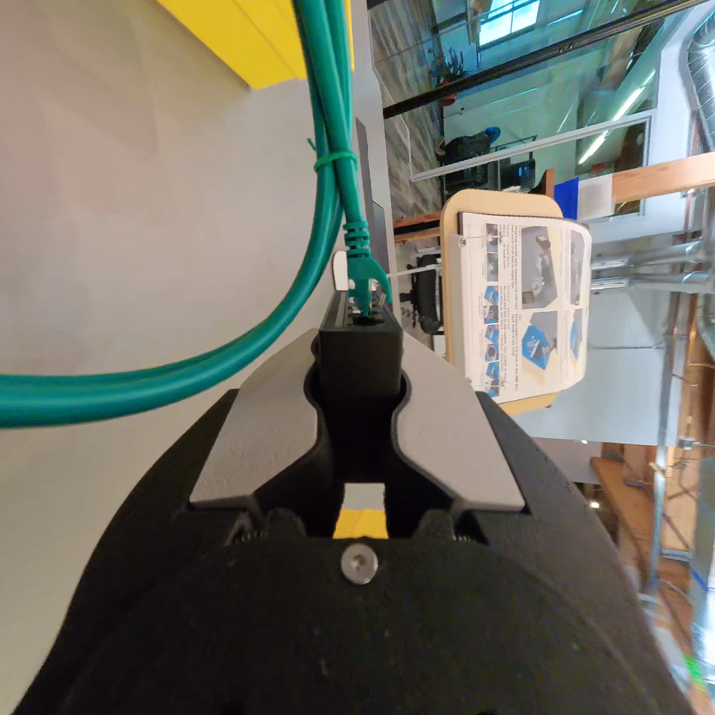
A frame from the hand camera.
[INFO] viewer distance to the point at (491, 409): 0.086m.
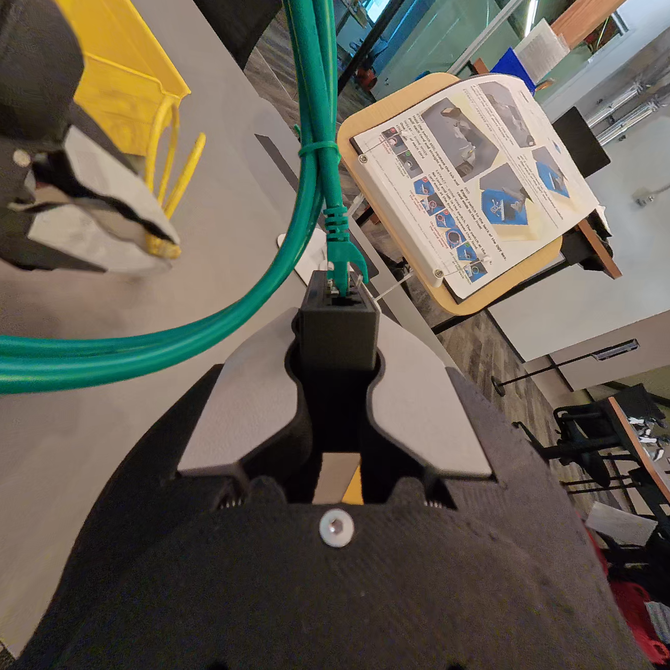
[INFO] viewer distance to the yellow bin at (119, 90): 0.273m.
